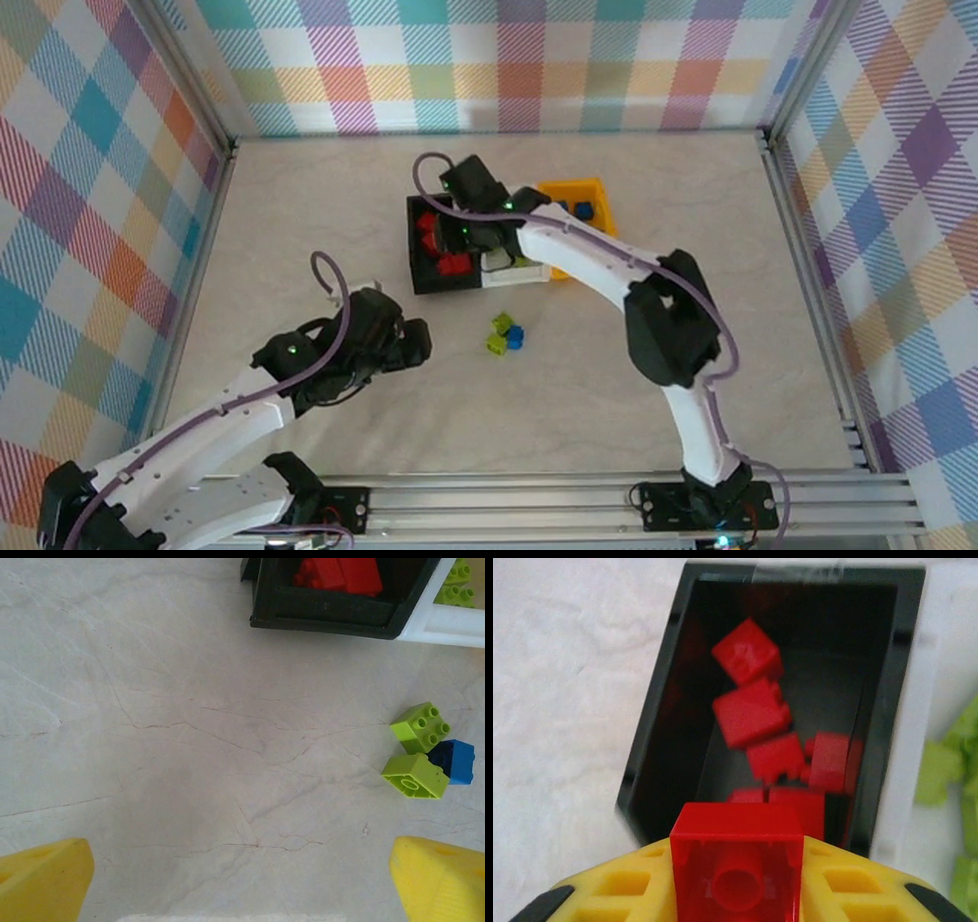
The blue brick at (x=457, y=761) — how far ahead of the fingertips along the approach axis in centimetres? 12.7
State whether the blue brick at (x=457, y=761) appears left or right of the gripper. right
